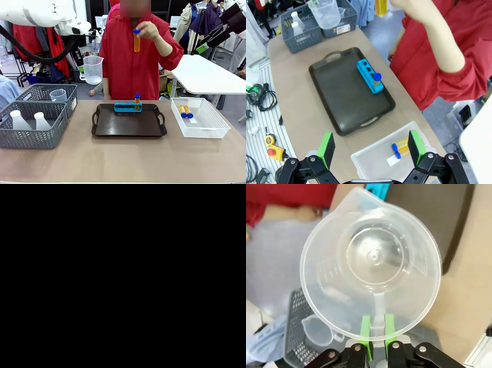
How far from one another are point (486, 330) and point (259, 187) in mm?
912

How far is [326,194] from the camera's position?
551mm

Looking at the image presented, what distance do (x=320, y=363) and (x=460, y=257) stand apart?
0.446 metres

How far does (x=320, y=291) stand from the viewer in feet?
0.419

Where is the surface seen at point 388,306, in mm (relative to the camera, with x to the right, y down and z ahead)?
(18, 29, 155)

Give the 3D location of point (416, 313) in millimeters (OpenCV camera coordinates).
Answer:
(35, 27, 118)

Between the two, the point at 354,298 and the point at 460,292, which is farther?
the point at 460,292

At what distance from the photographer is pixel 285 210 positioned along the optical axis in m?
0.512

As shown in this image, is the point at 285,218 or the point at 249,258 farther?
the point at 249,258

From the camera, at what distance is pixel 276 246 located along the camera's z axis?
1.665 metres

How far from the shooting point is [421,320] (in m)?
0.483

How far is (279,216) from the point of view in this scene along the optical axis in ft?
1.681

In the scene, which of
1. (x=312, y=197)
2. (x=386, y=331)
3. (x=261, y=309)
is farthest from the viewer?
(x=261, y=309)

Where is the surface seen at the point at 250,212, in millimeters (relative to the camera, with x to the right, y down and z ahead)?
(-360, -198, 400)

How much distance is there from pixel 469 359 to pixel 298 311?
72.7 cm

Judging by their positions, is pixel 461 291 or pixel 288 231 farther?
pixel 288 231

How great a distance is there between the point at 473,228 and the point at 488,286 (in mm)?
173

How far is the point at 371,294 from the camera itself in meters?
0.181

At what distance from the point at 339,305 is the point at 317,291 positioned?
0.025 m

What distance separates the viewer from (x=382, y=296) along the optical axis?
0.586 feet

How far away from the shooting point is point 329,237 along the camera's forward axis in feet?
0.409

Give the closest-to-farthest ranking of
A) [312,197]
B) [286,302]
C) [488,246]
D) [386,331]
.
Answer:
[386,331] < [488,246] < [312,197] < [286,302]

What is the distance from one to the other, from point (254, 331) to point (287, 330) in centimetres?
238.1
